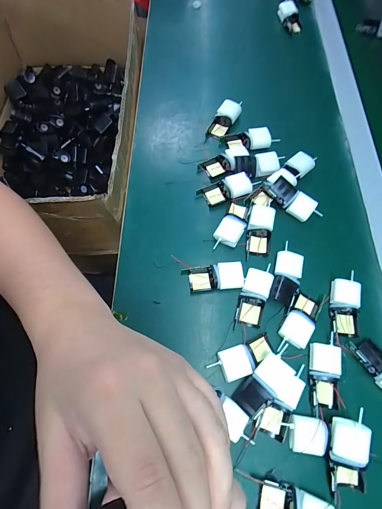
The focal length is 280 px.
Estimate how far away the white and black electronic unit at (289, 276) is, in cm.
39.9
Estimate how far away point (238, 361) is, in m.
0.35
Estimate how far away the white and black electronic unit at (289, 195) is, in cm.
43.9
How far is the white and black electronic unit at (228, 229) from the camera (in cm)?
42.5
